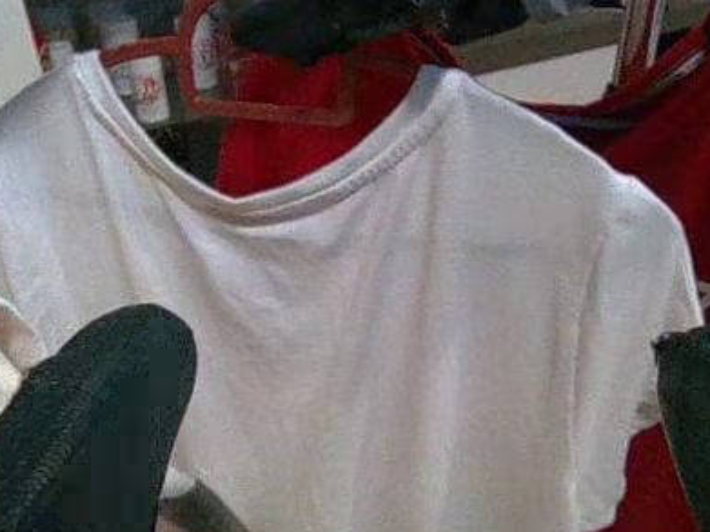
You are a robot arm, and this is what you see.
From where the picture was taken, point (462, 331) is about 35.4 cm away.
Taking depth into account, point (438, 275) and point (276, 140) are 14.6 cm apart.
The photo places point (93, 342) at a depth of 8.4 cm.
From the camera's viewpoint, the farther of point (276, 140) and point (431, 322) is point (276, 140).
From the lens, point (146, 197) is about 35.9 cm away.
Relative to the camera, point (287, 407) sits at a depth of 40.6 cm.
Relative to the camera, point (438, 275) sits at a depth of 34.2 cm.
